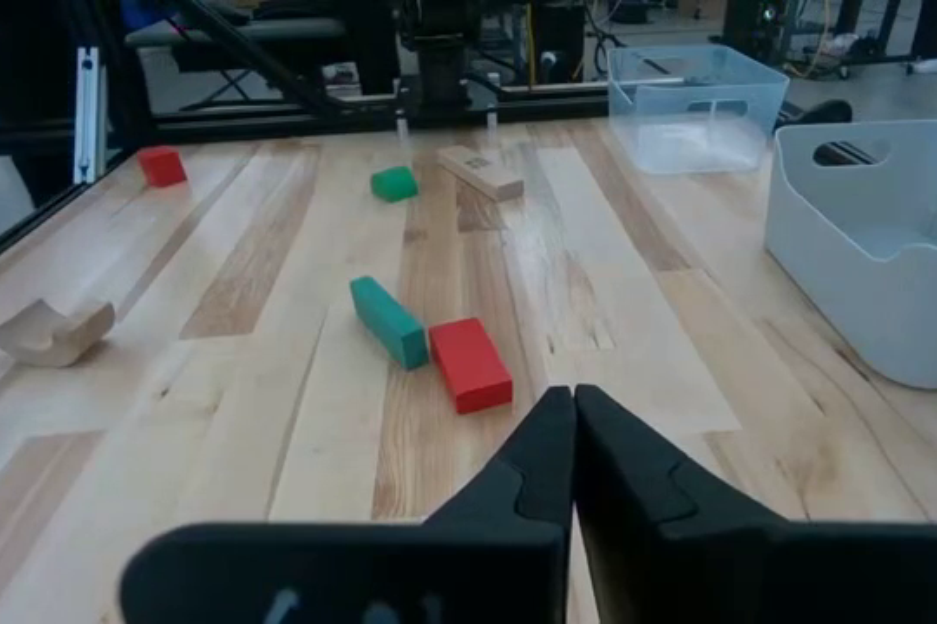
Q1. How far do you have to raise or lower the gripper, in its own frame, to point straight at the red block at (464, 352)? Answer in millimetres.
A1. You'd move 71 mm down.

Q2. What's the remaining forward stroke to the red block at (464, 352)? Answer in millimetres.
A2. 182 mm in the pointing direction.

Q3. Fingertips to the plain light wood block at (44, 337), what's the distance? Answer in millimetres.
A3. Roughly 354 mm.

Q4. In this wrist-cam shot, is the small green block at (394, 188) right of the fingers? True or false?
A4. false

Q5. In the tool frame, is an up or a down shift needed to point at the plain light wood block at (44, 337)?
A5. Go down.

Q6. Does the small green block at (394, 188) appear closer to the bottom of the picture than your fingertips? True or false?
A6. False.

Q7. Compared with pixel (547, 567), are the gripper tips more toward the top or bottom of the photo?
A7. The gripper tips are nearer the top of the photo than pixel (547, 567).

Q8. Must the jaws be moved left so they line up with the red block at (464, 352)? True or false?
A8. true

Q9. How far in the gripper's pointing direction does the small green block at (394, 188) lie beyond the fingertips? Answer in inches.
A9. Roughly 16.5 in.

